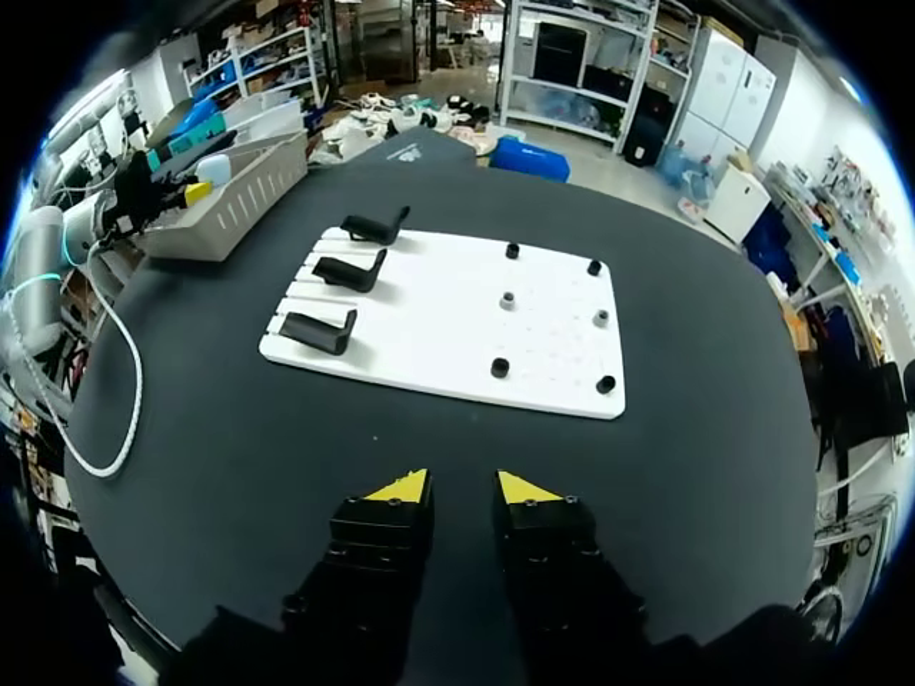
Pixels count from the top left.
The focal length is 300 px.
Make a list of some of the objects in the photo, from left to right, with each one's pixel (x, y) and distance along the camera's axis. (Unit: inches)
1. black L-shaped bracket: [310, 332]; 7.7 in
2. black L-shaped bracket: [333, 270]; 8.7 in
3. black L-shaped bracket: [359, 227]; 9.9 in
4. white plastic board: [446, 315]; 9.2 in
5. blue plastic box: [509, 153]; 41.3 in

